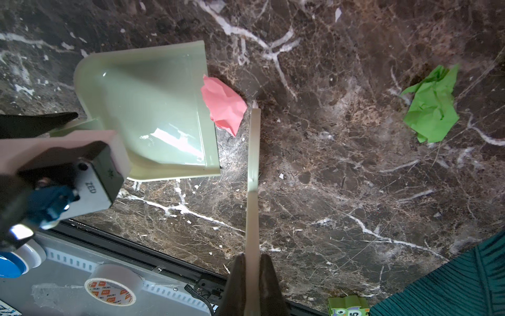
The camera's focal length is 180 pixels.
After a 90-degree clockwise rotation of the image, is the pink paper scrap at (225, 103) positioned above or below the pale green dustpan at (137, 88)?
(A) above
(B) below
(B)
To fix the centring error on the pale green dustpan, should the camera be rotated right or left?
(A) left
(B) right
(A)
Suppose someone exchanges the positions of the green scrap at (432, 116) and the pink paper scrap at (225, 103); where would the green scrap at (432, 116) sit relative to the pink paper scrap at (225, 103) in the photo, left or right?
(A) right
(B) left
(B)
